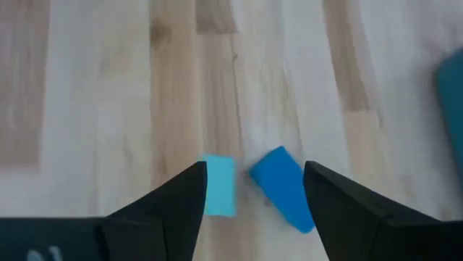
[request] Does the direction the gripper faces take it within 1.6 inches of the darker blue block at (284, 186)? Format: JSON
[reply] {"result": false}
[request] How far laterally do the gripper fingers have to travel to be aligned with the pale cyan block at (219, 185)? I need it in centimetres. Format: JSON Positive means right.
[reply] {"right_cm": -2.2}
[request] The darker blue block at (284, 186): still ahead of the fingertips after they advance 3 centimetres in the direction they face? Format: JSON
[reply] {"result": true}
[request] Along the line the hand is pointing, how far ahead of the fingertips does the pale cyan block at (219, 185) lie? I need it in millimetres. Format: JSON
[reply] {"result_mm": 55}
